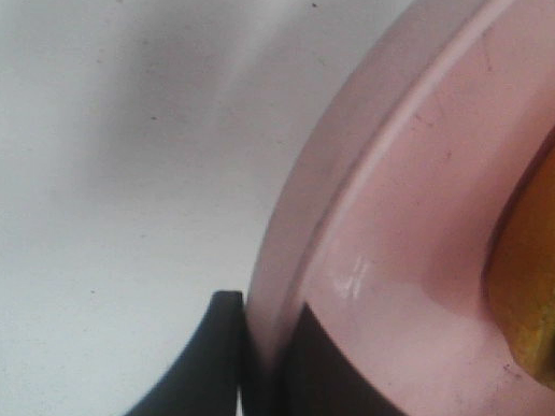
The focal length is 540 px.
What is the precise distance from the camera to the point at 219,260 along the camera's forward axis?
0.236 m

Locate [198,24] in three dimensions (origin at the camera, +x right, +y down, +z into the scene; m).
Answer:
(-0.030, -0.069, 0.199)

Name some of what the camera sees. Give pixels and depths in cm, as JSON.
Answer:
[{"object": "round pink plate", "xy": [414, 201], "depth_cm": 11.8}]

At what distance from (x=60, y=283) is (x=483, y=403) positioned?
5.88 inches

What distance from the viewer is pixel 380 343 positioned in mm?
132

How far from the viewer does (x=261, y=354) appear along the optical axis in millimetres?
96

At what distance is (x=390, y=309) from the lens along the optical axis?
5.09 inches

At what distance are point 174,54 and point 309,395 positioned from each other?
6.03 inches

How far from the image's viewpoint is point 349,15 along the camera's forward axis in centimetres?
23.2

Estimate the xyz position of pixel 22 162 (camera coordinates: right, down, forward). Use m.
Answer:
(-0.088, -0.016, 0.183)

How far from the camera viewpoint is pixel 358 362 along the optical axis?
13.1cm

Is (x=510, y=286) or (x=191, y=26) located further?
(x=191, y=26)

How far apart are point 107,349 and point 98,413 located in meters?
0.030

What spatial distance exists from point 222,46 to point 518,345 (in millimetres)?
143

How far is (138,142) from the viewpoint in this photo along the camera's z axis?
20.1cm

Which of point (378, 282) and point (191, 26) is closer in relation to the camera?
point (378, 282)

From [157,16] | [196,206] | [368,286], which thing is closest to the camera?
[368,286]

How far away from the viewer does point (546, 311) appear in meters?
0.131
